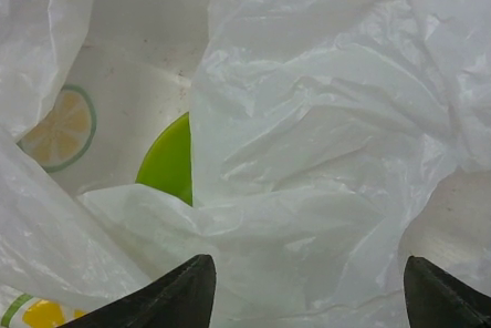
Do you see a lemon slice anywhere? Write 1 for yes and 0 for no.
Answer:
1
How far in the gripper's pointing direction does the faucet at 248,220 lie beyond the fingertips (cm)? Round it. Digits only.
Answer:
not in frame
